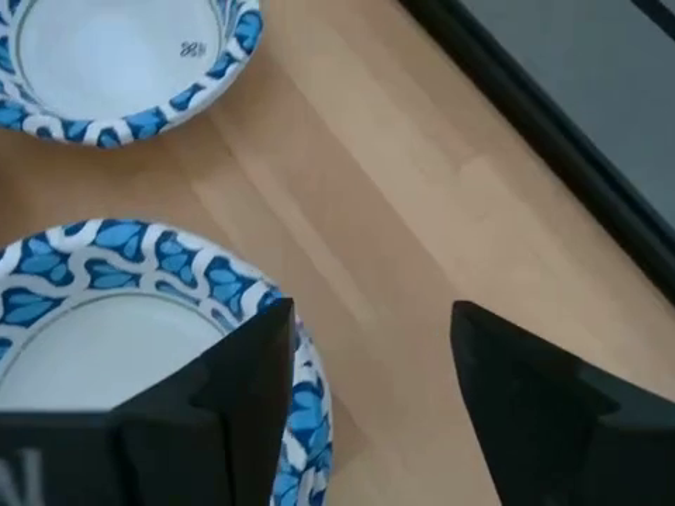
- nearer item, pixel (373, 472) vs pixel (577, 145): pixel (373, 472)
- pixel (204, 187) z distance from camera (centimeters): 28.6
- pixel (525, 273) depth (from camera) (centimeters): 29.1
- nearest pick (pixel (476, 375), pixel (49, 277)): pixel (476, 375)
